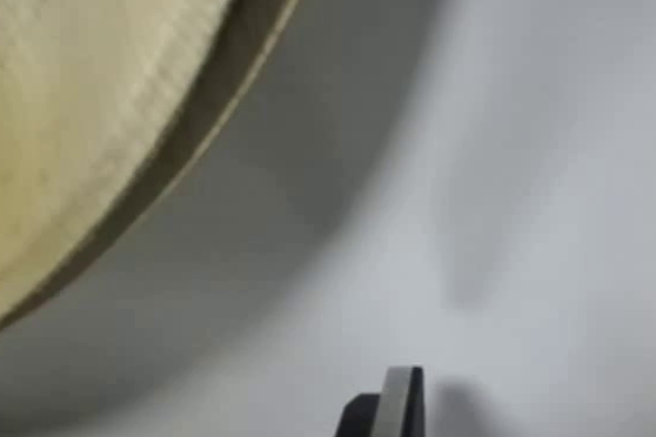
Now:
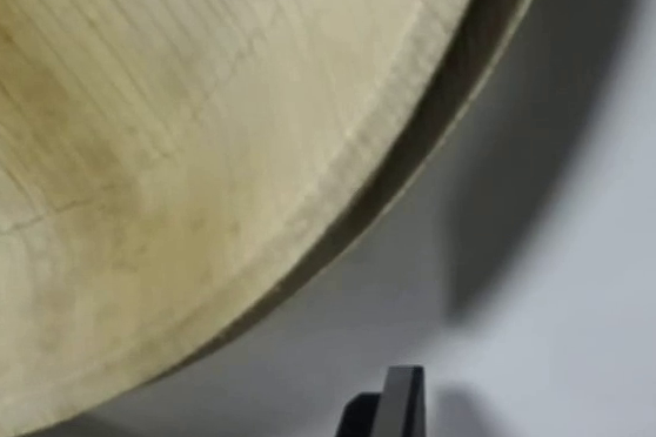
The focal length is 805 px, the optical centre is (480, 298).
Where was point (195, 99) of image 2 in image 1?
[0, 46]
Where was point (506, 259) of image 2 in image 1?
[356, 203]
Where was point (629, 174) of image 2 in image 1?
[471, 111]
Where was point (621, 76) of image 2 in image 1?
[453, 11]
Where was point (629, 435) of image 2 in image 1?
[495, 373]
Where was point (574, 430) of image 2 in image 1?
[441, 373]
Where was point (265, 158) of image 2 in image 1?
[71, 102]
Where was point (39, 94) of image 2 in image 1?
out of view
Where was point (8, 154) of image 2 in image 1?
out of view
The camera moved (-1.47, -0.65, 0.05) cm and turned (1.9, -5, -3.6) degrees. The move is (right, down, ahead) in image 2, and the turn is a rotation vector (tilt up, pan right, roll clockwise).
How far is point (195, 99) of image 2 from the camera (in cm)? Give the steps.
Same point in image 1: (0, 46)
Lens distortion: small
Corrected for the turn = (0, 46) rotated by (-1.9, 5, 3.6) degrees = (110, 60)
Shift in x = 110 − 195 = -85 px
Pixels from centre = 110 − 480 = -370 px
Depth = (focal length × move right − pixels from centre × move ahead) ÷ shift = (805 × (-1.47) − (-370) × 0.05) ÷ (-85) = (-1183.35 − (-18.5)) ÷ (-85) = -1164.85 ÷ (-85) = 13.7 cm
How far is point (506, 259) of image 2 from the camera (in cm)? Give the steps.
Same point in image 1: (356, 203)
Lens distortion: small
Corrected for the turn = (356, 203) rotated by (-1.9, 5, 3.6) degrees = (433, 225)
Shift in x = 433 − 506 = -73 px
Pixels from centre = 433 − 480 = -47 px
Depth = (focal length × move right − pixels from centre × move ahead) ÷ shift = (805 × (-1.47) − (-47) × 0.05) ÷ (-73) = (-1183.35 − (-2.35)) ÷ (-73) = -1181 ÷ (-73) = 16.2 cm
